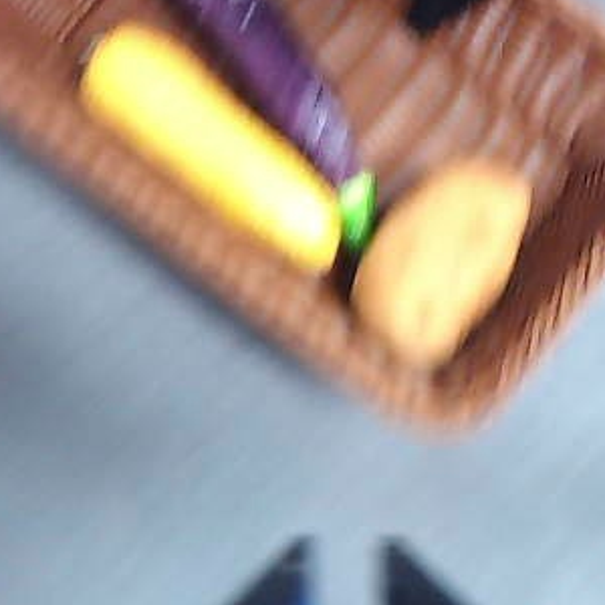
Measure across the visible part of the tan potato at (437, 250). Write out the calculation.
True size ≈ 7.2 cm
Endpoints: (388, 213), (499, 297)
Size in pixels = sqrt((499 - 388)^2 + (297 - 213)^2) = 139 px
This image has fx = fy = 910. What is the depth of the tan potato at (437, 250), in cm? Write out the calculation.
Distance from the camera = focal length * true size / size in pixels = 910 * 7.2 / 139 = 47.1 cm
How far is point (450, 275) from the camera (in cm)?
45.2
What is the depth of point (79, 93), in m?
0.47
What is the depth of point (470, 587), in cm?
45.6
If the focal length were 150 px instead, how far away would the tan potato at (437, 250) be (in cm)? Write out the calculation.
Distance from the camera = focal length * true size / size in pixels = 150 * 7.2 / 139 = 7.8 cm
